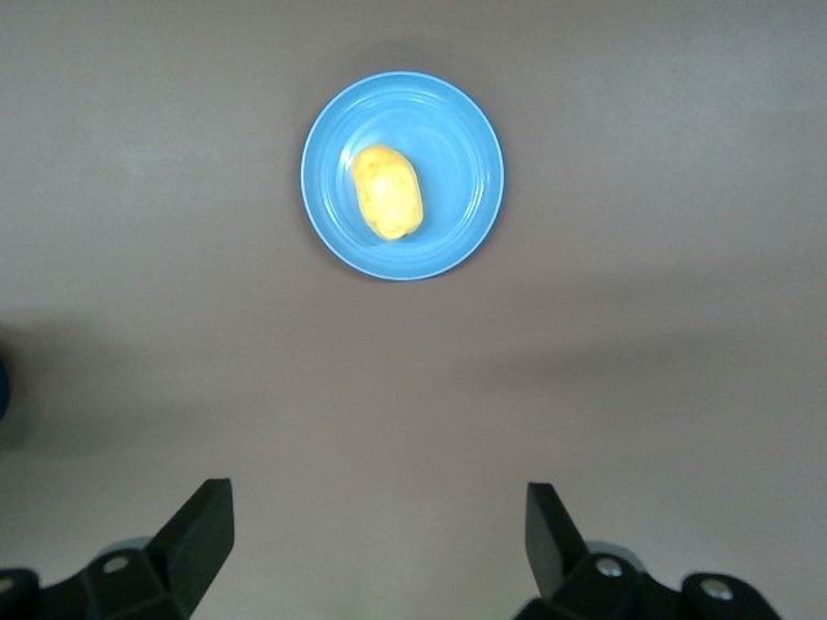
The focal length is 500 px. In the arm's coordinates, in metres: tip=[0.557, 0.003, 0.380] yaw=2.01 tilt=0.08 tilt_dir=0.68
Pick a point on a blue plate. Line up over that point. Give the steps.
Blue plate: pixel (411, 113)
Spot straight below the gripper: (395, 298)
Gap right in the picture ≈ 0.019 m
Gap up in the picture ≈ 0.188 m
Picture right, in the arm's axes = (cos(yaw), sin(yaw)) = (cos(2.01), sin(2.01)) = (-0.425, 0.905)
Picture up, in the arm's axes = (-sin(yaw), cos(yaw)) = (-0.905, -0.425)
Move = gap right * picture right + gap up * picture up = 0.019 * (-0.425, 0.905) + 0.188 * (-0.905, -0.425) = (-0.178, -0.063) m
Goal = tip + move = (0.557, 0.003) + (-0.178, -0.063) = (0.379, -0.060) m
Length of the move = sqrt((-0.178)^2 + (-0.063)^2) = 0.189 m
Lined up before the move (within 0.02 m)? 0.189 >= 0.02, so no
